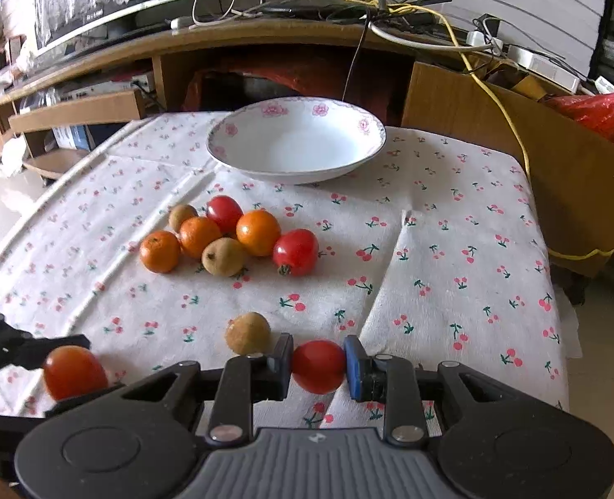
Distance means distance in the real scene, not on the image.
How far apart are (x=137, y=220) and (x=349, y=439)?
10.60 inches

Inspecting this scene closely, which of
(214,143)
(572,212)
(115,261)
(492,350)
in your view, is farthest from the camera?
(572,212)

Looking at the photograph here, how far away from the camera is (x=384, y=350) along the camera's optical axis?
6.61 inches

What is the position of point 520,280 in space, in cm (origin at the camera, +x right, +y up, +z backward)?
(16.5, -2.1, -19.6)

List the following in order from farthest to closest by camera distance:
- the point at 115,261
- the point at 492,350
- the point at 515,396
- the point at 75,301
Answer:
the point at 115,261, the point at 75,301, the point at 492,350, the point at 515,396

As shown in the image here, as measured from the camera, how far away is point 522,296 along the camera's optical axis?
0.186 meters

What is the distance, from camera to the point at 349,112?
333 millimetres

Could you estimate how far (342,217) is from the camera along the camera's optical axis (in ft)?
0.811

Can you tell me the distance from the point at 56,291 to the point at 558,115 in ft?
1.843

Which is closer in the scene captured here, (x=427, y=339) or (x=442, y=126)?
(x=427, y=339)

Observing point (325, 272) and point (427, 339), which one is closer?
point (427, 339)

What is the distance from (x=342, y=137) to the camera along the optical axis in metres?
0.323

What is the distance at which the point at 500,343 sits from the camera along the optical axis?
16.3cm

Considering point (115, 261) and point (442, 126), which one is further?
point (442, 126)

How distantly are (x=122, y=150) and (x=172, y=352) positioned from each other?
0.322 metres

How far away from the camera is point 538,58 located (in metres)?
0.313

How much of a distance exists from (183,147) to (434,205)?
0.293m

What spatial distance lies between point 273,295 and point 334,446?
151 millimetres

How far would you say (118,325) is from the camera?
0.181m

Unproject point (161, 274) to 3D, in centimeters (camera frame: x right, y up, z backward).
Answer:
(-10.8, -1.7, -21.0)

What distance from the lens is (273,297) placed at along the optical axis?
19.7cm

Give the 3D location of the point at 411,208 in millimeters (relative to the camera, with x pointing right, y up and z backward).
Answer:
(89, 36, -253)

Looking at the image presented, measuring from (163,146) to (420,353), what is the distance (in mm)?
369
